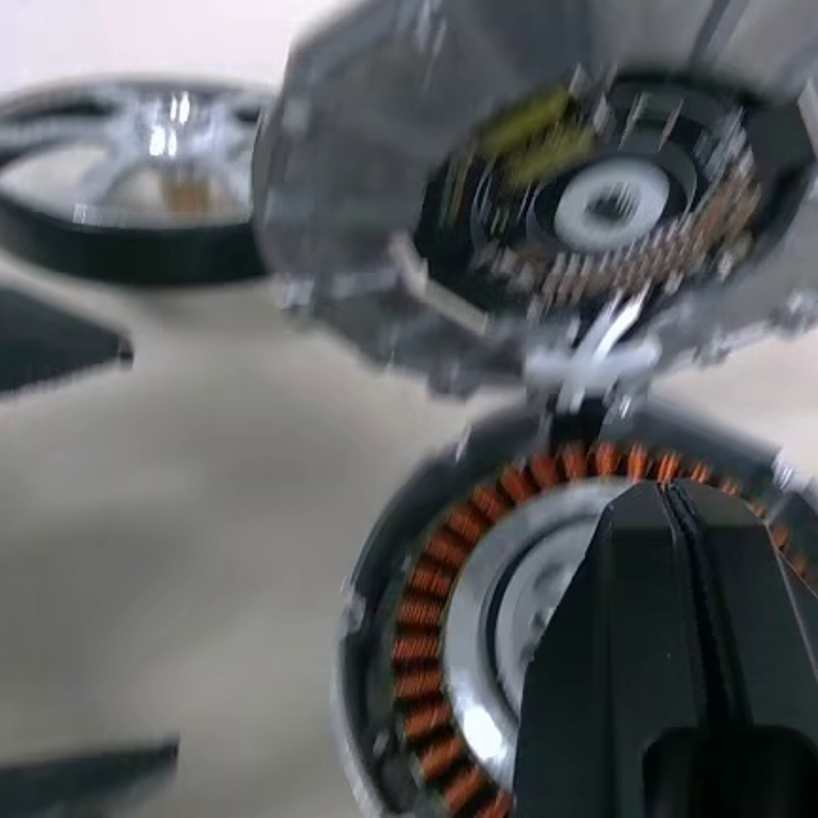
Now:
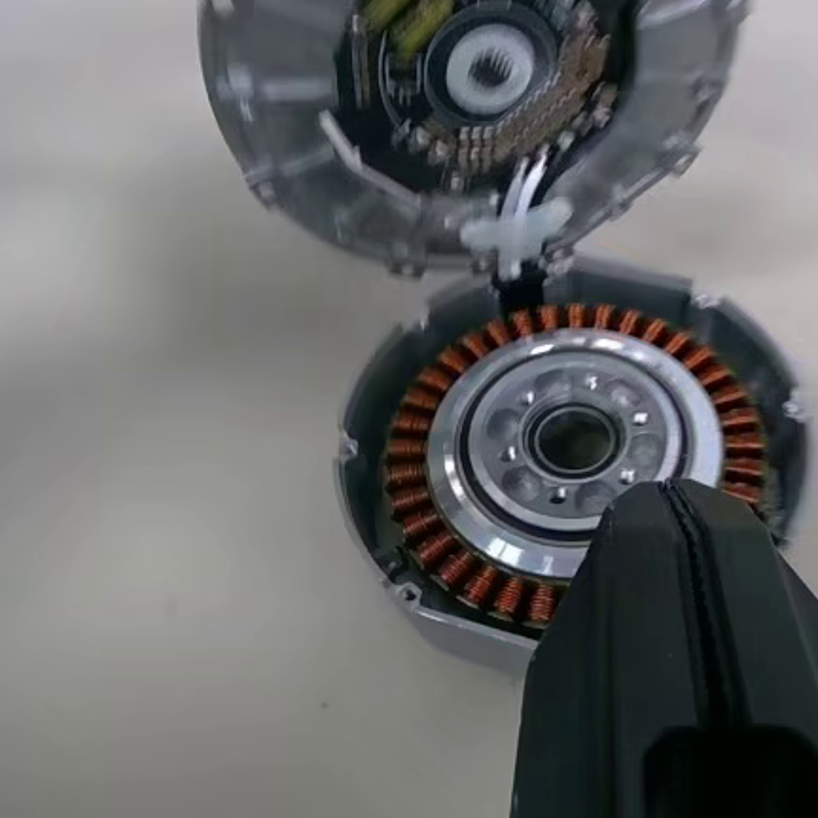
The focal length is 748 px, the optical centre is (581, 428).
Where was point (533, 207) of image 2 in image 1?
[616, 345]
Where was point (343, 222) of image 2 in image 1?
[389, 339]
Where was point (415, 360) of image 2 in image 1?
[442, 496]
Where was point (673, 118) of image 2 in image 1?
[807, 278]
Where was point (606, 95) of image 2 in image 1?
[739, 248]
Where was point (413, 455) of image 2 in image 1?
[427, 627]
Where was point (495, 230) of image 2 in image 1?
[566, 362]
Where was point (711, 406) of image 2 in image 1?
hidden
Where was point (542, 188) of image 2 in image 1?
[632, 328]
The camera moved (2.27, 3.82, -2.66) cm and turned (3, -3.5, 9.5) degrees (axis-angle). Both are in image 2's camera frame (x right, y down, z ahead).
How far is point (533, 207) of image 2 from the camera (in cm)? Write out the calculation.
In image 1: (616, 345)
Lens distortion: small
Corrected for the turn = (616, 345) rotated by (-3, 3.5, -9.5) degrees = (651, 376)
Parallax in y = 376 − 207 = 169 px
Pixels from centre = 376 − 428 = -52 px
Depth = (focal length × move down − pixels from centre × move ahead) / parallax = (748 × 3.82 − (-52) × (-2.66)) / 169 = (2857.36 − 138.32) / 169 = 2719.04 / 169 = 16.1 cm
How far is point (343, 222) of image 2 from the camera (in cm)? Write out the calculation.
In image 1: (389, 339)
Lens distortion: small
Corrected for the turn = (389, 339) rotated by (-3, 3.5, -9.5) degrees = (429, 408)
Parallax in y = 408 − 222 = 186 px
Pixels from centre = 408 − 428 = -20 px
Depth = (focal length × move down − pixels from centre × move ahead) / parallax = (748 × 3.82 − (-20) × (-2.66)) / 186 = (2857.36 − 53.2) / 186 = 2804.16 / 186 = 15.1 cm
